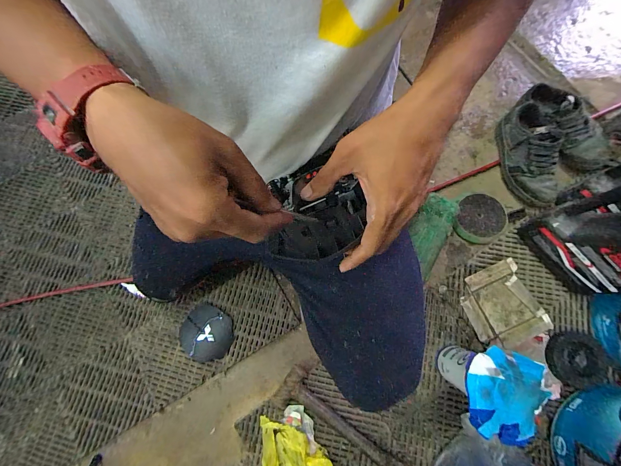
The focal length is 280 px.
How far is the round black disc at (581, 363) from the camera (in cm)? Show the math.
Opposite edges: (545, 359), (608, 359)
Real size ~ 14.6 cm
Size in the image = 608 - 545 = 63 px
Distance from the camera = focal length * real size / size in the image = 280 * 14.6 / 63 = 64.9 cm
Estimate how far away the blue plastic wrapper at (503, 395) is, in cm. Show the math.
Opposite edges: (508, 353), (508, 445)
Real size ~ 15.3 cm
Size in the image = 445 - 353 = 92 px
Distance from the camera = focal length * real size / size in the image = 280 * 15.3 / 92 = 46.6 cm
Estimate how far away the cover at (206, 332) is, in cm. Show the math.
Opposite edges: (204, 302), (204, 363)
Real size ~ 15.3 cm
Size in the image = 363 - 302 = 61 px
Distance from the camera = focal length * real size / size in the image = 280 * 15.3 / 61 = 70.2 cm
